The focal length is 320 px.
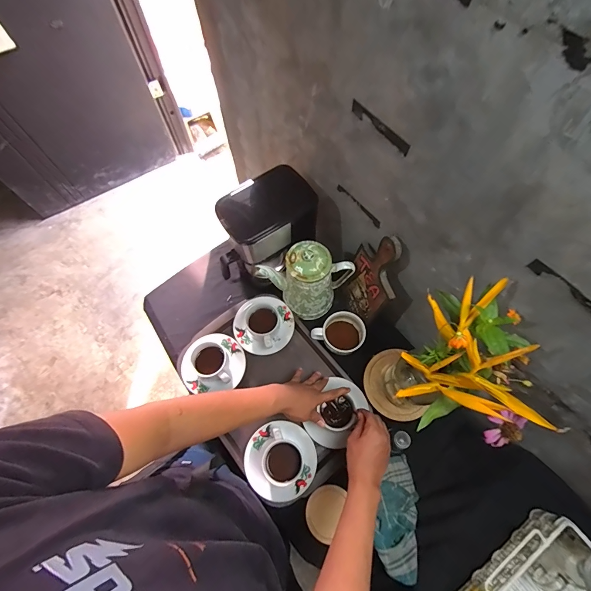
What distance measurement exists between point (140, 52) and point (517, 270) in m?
1.528

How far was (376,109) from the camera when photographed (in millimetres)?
457

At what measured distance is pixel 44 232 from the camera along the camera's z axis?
1.575 meters

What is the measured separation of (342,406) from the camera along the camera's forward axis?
695 millimetres

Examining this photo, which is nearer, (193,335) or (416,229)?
(416,229)

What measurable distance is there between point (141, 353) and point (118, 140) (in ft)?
3.280

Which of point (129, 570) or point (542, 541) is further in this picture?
point (542, 541)

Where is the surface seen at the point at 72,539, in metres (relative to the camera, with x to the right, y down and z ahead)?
(-0.150, 0.165, 0.219)

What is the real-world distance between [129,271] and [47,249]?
399 millimetres

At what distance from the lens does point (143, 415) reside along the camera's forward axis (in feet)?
1.203

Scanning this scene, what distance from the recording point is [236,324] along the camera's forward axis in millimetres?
795

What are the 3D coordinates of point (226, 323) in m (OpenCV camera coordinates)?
(-0.170, 0.069, 0.801)

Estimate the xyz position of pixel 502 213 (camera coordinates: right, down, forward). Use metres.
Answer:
(0.255, -0.101, 0.399)

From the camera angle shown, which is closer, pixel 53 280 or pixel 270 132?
pixel 270 132

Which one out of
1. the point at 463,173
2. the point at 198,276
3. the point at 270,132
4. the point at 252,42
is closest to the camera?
the point at 463,173

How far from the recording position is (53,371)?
1361 mm

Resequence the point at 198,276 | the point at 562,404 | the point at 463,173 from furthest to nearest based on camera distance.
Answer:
1. the point at 198,276
2. the point at 562,404
3. the point at 463,173

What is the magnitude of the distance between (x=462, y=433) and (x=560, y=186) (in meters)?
0.558

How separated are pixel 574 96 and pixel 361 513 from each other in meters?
0.550

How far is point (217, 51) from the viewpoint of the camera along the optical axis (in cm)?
68.9

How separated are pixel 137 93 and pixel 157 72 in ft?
0.401

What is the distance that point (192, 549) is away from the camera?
302mm

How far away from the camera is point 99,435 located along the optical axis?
1.021ft
